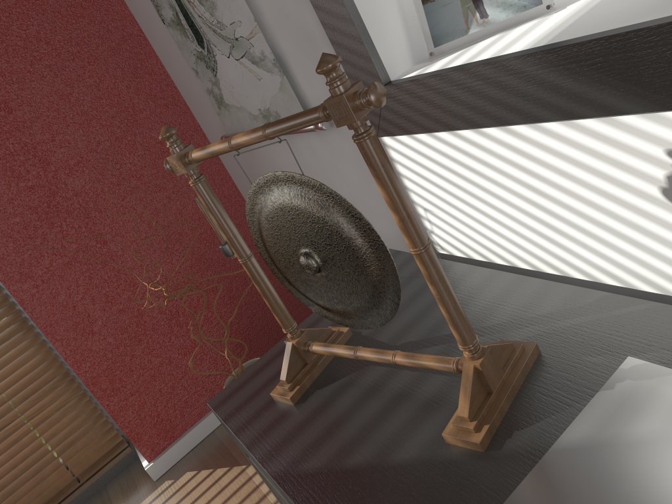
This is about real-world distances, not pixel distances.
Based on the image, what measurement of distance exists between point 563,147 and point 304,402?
58cm

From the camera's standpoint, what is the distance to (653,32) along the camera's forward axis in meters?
0.61

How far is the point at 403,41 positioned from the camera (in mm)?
1052

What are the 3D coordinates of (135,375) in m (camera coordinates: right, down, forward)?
(-0.72, 0.44, 2.08)

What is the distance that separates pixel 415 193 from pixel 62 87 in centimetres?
128

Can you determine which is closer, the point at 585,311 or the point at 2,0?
the point at 585,311

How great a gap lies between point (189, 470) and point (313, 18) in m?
1.64

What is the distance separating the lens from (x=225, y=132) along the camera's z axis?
1.92 m

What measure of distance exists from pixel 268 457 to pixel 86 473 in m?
1.61

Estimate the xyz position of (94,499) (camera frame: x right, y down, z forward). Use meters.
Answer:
(-0.93, 0.95, 2.24)

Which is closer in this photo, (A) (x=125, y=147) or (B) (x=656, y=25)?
(B) (x=656, y=25)

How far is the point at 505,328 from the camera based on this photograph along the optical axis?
2.96 ft

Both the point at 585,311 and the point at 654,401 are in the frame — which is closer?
the point at 654,401

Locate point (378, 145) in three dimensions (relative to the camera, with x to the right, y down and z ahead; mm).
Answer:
(47, -118, 647)

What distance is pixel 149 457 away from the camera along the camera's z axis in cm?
214

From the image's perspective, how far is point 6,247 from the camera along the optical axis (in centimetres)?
184

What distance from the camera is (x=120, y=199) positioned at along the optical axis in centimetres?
199

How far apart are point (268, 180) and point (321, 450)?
0.41m

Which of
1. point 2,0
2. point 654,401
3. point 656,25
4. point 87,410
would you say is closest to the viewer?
point 656,25

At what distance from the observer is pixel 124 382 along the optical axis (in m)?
2.07

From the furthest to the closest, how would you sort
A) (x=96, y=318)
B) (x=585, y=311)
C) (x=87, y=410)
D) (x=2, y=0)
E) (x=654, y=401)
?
(x=87, y=410)
(x=96, y=318)
(x=2, y=0)
(x=585, y=311)
(x=654, y=401)

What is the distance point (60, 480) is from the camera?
2.17 metres

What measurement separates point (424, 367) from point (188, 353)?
1506 millimetres
